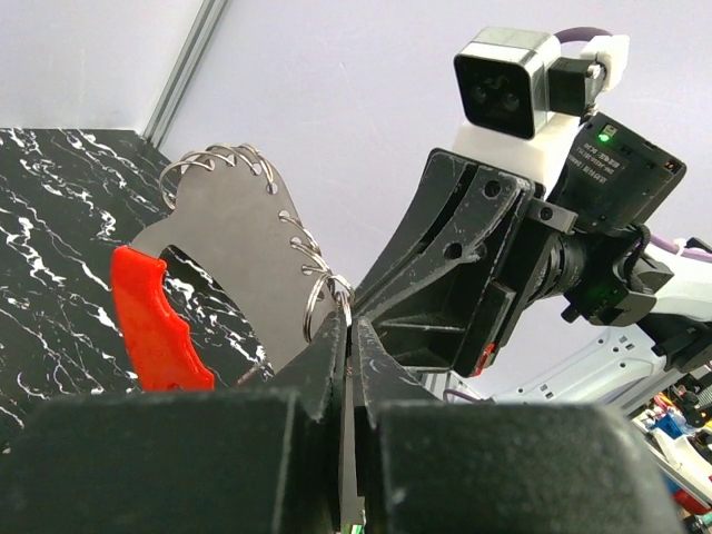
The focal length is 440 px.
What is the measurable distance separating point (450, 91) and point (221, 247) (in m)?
0.674

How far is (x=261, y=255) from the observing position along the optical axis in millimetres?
146

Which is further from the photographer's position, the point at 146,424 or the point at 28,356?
the point at 28,356

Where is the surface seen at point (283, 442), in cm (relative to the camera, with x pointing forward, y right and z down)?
(3.2, -0.6, 1.3)

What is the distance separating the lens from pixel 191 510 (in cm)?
2.9

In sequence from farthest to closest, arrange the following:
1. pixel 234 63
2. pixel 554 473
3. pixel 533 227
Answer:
pixel 234 63
pixel 533 227
pixel 554 473

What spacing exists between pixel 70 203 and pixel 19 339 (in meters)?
0.251

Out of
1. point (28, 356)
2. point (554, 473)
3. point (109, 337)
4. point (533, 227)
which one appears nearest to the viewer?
point (554, 473)

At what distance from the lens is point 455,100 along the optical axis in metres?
0.722

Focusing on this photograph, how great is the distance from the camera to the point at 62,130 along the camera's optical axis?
702mm

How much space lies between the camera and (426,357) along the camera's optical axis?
218 mm

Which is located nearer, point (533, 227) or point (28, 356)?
point (533, 227)

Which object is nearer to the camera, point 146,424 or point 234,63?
point 146,424

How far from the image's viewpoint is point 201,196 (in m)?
0.145

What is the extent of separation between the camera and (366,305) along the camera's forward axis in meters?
0.194

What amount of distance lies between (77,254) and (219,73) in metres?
0.468

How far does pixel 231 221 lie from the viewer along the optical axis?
0.145 meters

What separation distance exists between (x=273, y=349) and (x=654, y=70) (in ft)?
2.463

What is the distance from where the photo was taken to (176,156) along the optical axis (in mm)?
897

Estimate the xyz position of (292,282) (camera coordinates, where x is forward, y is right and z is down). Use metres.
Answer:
(0.147, -0.022, 0.004)

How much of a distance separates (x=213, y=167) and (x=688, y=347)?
52.5 cm

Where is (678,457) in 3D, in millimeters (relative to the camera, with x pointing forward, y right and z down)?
(1231, 920, 536)

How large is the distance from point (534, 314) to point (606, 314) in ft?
1.878
